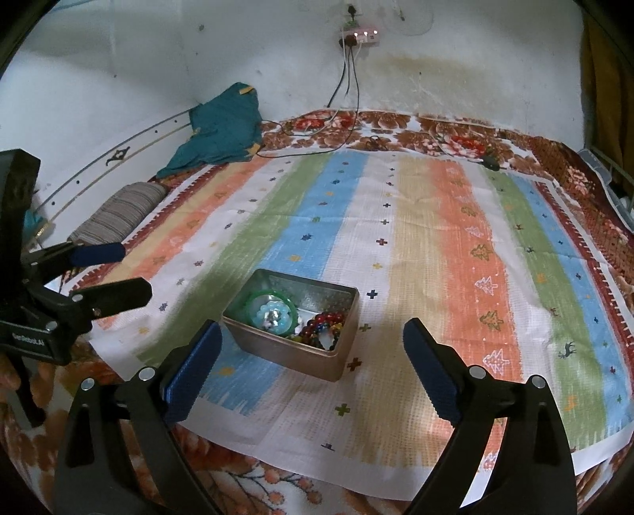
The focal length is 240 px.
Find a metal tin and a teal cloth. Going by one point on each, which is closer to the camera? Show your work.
Metal tin: pixel (311, 296), depth ≈ 31.5 cm
Teal cloth: pixel (225, 124), depth ≈ 93.3 cm
Depths: 31.5 < 93.3
Closer to the camera: metal tin
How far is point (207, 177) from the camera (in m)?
0.790
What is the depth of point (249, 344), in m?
0.272
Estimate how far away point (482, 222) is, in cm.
42.9
